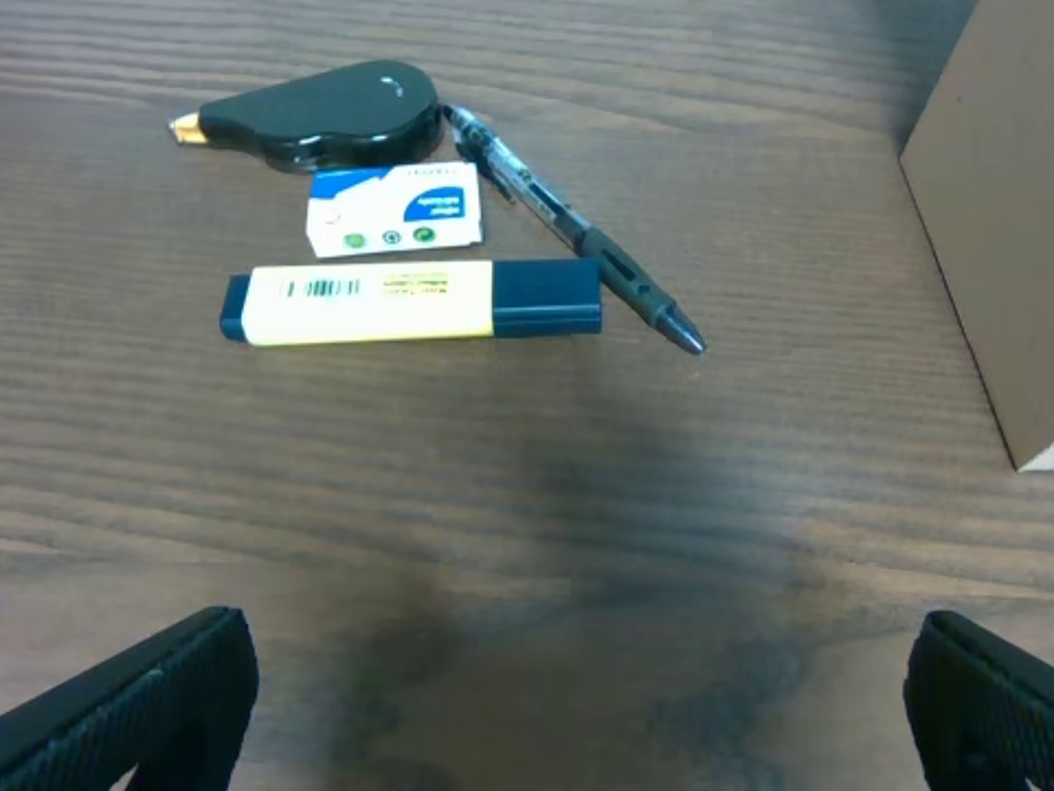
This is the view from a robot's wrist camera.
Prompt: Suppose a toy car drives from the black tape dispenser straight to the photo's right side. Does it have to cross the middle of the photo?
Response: yes

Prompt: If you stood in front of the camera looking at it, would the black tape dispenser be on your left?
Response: no

